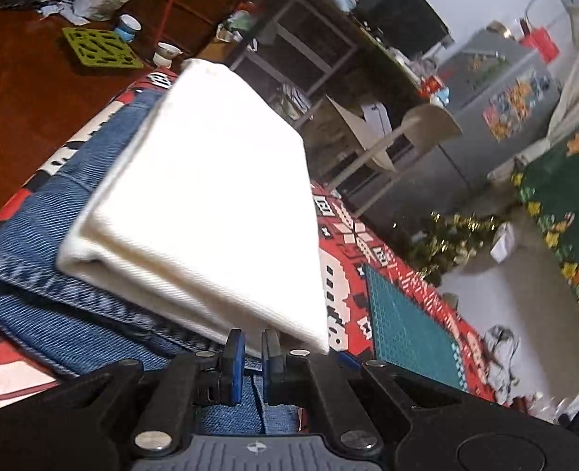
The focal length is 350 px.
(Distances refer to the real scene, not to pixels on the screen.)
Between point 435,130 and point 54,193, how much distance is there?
1245mm

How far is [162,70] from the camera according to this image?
365 mm

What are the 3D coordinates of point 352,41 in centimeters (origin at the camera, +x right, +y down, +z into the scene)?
(36.0, -105.0, 166.3)

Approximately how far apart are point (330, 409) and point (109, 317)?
0.117 metres

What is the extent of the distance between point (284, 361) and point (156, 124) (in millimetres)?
137

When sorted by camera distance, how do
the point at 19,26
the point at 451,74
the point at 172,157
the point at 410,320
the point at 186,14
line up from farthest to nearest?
the point at 451,74 → the point at 186,14 → the point at 19,26 → the point at 410,320 → the point at 172,157

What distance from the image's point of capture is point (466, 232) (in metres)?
1.688

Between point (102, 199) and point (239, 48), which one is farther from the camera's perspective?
point (239, 48)

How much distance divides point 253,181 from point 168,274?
8.8 centimetres

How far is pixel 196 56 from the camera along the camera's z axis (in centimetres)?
153.0

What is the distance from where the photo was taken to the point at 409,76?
1.469m

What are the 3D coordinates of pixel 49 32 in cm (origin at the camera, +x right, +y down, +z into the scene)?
(-95.5, -86.9, 100.3)

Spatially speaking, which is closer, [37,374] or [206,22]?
[37,374]

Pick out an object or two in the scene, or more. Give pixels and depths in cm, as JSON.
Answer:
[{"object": "folded white garment", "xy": [207, 192], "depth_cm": 16.9}, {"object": "green cutting mat", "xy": [408, 319], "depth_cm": 45.9}]

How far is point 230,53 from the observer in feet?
4.716

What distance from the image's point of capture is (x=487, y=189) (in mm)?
1791

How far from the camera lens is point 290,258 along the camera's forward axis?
7.79 inches

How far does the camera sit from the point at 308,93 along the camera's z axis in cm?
187.0
